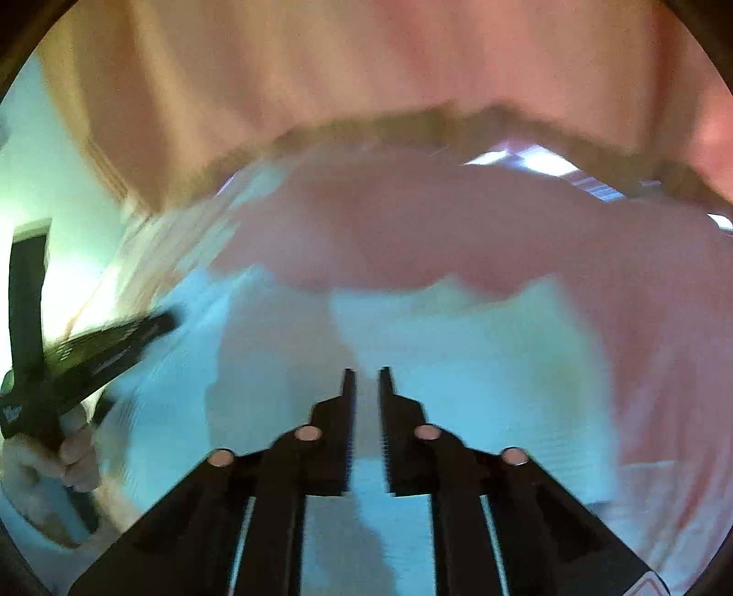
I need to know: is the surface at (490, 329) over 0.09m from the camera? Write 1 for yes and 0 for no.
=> 1
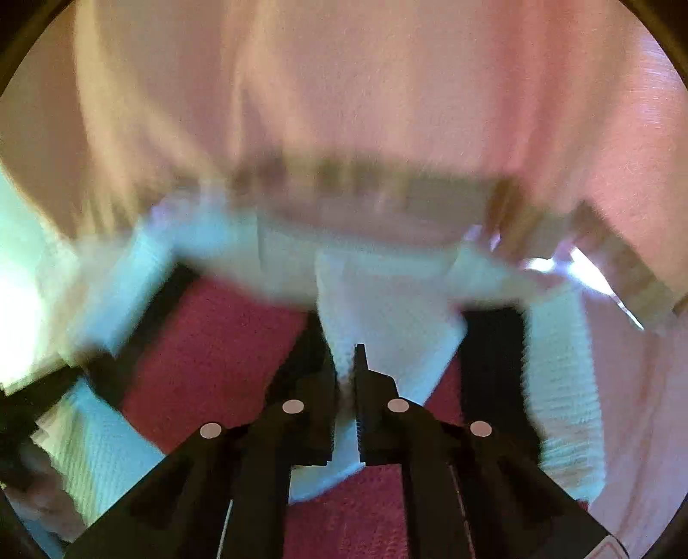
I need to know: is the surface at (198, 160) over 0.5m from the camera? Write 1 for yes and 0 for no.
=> 0
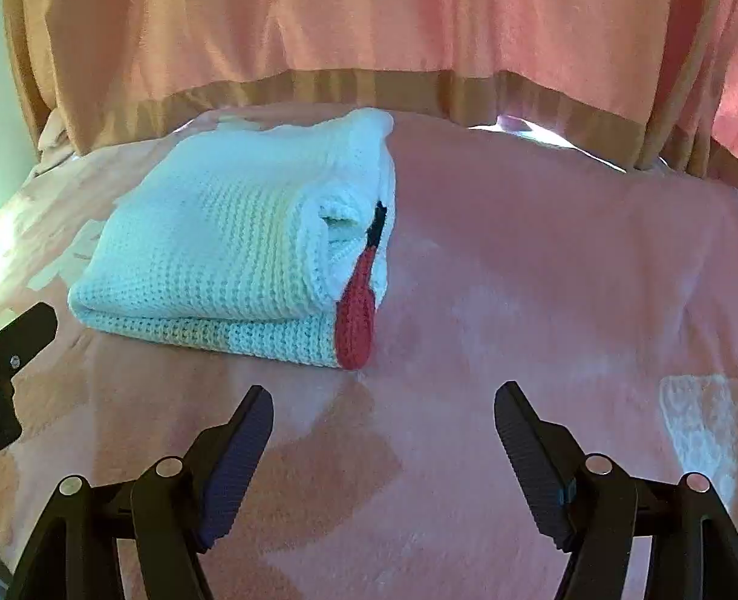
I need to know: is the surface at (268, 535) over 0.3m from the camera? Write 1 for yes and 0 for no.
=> 0
